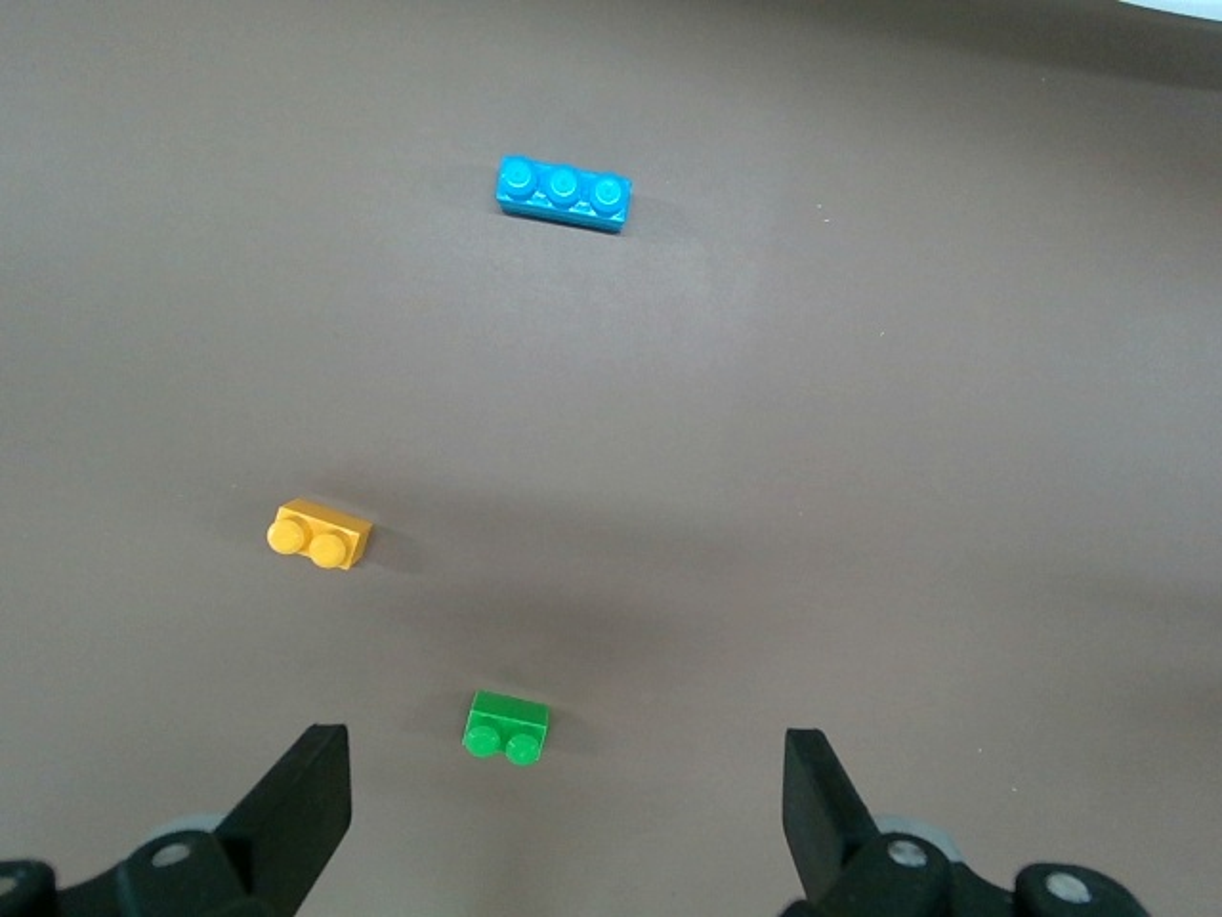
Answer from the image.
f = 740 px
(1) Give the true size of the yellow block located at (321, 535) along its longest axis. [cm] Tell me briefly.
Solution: About 6.7 cm, I think.
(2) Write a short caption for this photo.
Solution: Toy bricks on a plain surface below a gripper
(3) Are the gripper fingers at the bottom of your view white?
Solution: No, they're black.
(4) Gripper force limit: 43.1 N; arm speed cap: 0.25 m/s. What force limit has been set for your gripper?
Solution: 43.1 N
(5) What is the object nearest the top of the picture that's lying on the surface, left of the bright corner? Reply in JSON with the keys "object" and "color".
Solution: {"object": "toy brick", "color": "blue"}
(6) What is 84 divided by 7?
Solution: 12
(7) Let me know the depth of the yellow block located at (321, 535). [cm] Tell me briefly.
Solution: 54.5 cm, roughly.
